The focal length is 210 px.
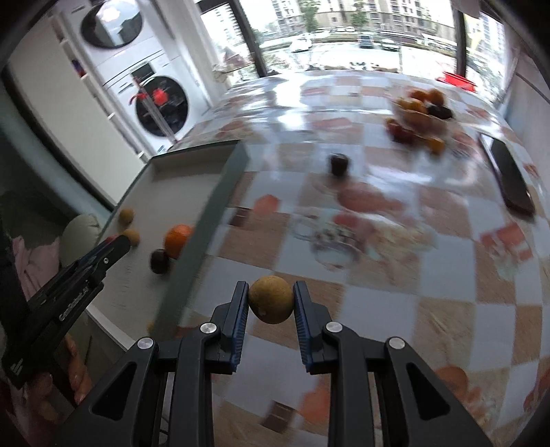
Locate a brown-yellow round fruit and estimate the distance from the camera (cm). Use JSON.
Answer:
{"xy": [271, 298], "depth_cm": 10.0}

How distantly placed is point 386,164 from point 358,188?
0.057m

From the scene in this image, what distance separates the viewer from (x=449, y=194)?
0.170 metres

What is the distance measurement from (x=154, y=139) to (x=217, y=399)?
151.6 centimetres

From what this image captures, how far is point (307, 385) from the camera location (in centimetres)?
12.8

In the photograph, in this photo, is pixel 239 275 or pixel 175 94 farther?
pixel 175 94

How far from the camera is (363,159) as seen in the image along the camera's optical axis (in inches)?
9.12

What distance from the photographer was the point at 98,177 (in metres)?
0.688

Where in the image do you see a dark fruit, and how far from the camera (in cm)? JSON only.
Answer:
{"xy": [338, 164], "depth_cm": 21.5}

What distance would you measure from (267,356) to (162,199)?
0.275 meters

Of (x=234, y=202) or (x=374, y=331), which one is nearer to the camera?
(x=374, y=331)

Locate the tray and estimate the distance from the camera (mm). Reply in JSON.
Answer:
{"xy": [191, 248], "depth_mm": 197}

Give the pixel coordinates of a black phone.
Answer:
(510, 179)

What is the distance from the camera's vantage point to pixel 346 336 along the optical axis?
6.6 centimetres

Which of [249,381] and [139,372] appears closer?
[139,372]

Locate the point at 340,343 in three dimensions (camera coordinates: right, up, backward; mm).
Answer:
(24, -37, -63)

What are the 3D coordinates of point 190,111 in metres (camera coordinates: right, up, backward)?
(-0.644, 1.000, -1.424)

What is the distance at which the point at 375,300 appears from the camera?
0.149 metres

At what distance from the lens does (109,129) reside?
66.4cm

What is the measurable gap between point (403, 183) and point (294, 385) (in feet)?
0.739

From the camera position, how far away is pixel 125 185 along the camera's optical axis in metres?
0.838

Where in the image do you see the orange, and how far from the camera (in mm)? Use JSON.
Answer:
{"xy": [176, 239], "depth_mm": 200}
